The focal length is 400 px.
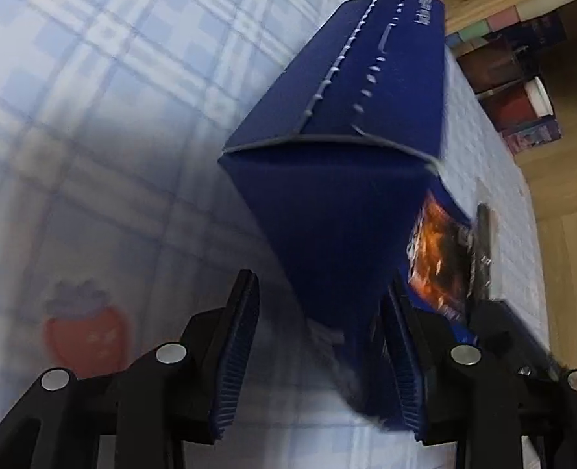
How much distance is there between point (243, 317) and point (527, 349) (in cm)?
13.2

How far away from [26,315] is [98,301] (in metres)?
0.022

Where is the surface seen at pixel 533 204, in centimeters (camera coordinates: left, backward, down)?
(-47.6, -67.4, -4.4)

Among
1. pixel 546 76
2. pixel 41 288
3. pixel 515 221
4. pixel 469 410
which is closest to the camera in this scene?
pixel 469 410

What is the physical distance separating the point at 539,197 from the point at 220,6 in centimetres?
70.9

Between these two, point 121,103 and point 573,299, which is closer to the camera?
point 121,103

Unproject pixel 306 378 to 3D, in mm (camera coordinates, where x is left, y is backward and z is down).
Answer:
(-6, -152, 58)

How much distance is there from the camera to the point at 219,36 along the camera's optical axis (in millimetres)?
153

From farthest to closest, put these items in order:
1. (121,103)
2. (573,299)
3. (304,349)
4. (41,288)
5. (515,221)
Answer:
(573,299) → (515,221) → (304,349) → (121,103) → (41,288)

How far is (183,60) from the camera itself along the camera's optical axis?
13.8 centimetres

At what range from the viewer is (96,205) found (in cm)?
10.6

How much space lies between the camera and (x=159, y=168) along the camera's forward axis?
0.124 metres

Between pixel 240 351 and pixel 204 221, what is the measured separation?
0.186 ft

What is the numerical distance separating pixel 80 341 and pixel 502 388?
0.101m

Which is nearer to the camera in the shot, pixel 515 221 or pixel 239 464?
pixel 239 464

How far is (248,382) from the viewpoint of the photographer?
0.133 meters

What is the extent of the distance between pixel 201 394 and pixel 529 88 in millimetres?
626

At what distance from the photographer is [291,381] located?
146mm

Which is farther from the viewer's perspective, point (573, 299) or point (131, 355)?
point (573, 299)

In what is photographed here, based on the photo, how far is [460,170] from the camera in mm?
339

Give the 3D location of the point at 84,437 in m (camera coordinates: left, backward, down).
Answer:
(0.038, -0.061, 0.039)

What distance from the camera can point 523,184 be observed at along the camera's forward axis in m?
0.602

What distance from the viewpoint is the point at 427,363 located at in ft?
0.265
